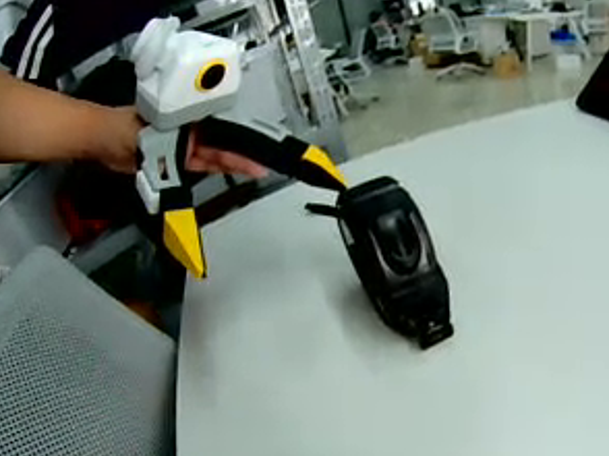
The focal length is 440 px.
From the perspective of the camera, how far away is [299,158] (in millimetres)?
340

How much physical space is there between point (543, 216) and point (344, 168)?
0.30 m

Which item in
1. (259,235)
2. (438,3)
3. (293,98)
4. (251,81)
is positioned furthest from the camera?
(438,3)

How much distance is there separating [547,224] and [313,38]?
797 mm

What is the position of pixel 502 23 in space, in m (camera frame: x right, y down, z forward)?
(1.861, -2.270, 3.989)

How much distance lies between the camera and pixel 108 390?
287 mm

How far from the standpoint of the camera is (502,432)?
18.0 cm

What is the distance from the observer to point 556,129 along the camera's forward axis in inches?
19.70

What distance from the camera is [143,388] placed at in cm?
31.8

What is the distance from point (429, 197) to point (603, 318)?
23.4 centimetres

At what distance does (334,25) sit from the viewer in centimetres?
544.9

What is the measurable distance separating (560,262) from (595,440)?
0.15 meters

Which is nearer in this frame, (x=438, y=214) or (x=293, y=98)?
(x=438, y=214)

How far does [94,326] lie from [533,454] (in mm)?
323

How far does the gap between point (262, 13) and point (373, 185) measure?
1.43 metres

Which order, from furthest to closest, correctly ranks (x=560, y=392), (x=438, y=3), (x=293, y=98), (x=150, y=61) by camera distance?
(x=438, y=3) → (x=293, y=98) → (x=150, y=61) → (x=560, y=392)

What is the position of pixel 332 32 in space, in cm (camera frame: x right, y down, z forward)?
(19.1, -259.8, 546.5)

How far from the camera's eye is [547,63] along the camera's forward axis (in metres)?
3.84

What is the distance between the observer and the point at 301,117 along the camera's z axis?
1.27 m

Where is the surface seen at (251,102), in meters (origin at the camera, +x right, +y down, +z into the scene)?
(-0.171, -0.366, 1.259)

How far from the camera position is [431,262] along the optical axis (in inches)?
9.87

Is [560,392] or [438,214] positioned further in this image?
[438,214]

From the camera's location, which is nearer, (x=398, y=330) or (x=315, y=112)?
(x=398, y=330)
